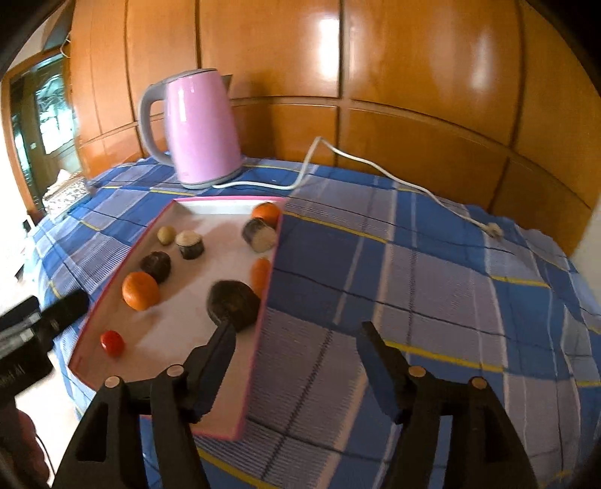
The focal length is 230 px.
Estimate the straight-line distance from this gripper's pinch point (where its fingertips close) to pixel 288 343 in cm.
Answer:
7.5

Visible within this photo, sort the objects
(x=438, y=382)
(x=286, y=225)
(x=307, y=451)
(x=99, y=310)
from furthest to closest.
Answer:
1. (x=286, y=225)
2. (x=99, y=310)
3. (x=307, y=451)
4. (x=438, y=382)

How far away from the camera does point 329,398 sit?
15.8cm

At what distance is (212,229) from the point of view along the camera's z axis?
1.021 ft

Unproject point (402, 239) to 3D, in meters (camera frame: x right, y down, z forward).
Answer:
(0.153, -0.034, 0.307)

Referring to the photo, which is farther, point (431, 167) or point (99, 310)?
point (431, 167)

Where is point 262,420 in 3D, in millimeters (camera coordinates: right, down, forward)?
(-25, 118, 143)

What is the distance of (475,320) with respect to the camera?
0.20 metres

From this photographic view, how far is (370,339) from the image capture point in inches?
3.70

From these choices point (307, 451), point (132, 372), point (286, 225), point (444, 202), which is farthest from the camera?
point (444, 202)

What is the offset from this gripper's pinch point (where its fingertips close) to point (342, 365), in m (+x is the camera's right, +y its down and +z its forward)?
(0.039, 0.050, 0.051)

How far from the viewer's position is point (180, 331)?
0.20 meters

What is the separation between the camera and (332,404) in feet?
0.51

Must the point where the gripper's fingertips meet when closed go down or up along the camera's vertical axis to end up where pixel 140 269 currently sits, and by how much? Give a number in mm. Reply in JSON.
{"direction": "up", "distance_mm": 29}

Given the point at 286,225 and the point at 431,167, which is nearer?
the point at 286,225

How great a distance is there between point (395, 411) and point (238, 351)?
0.496 feet

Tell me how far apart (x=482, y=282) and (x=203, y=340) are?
0.35 m

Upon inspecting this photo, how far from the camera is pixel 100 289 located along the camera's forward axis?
0.23 meters

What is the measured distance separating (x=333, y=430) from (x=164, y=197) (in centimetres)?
47.8

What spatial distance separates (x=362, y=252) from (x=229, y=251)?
6.56 inches

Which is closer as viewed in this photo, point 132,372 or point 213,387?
point 213,387

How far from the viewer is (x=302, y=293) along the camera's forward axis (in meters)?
0.24

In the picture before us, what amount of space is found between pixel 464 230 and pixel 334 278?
243 mm

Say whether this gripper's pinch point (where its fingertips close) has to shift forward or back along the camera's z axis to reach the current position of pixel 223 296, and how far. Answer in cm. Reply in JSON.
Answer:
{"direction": "forward", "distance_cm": 6.3}

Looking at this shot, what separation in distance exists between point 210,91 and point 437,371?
51.4cm

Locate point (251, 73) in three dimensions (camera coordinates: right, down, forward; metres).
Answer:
(-0.102, -0.437, 0.397)

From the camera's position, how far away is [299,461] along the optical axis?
0.12m
